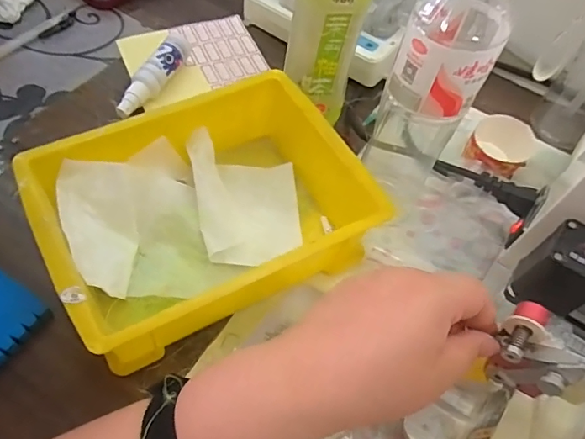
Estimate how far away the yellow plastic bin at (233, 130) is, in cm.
39.0
